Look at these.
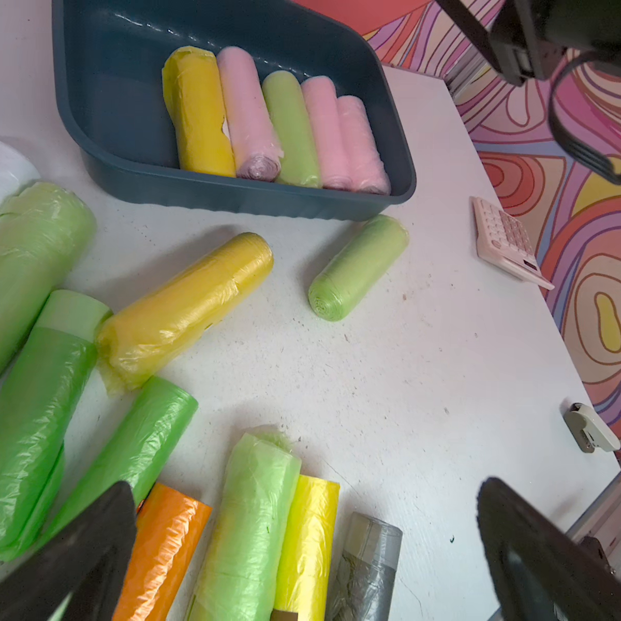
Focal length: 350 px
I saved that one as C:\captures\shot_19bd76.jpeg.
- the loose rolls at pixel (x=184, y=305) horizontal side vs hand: Left.
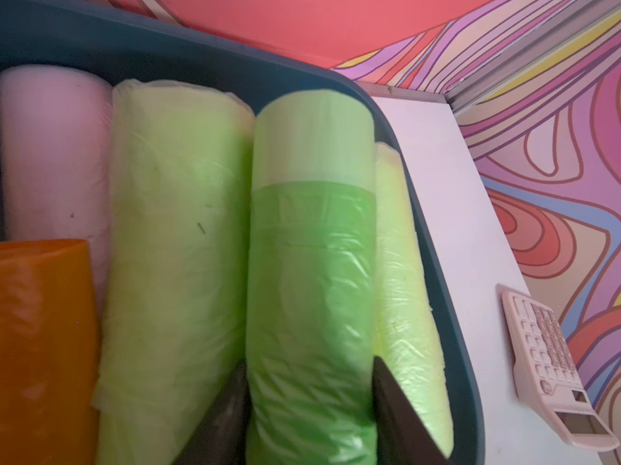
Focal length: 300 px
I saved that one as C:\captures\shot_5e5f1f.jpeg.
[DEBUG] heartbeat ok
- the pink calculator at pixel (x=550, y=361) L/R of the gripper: Right.
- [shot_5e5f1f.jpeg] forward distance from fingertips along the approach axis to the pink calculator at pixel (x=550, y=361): 0.166m.
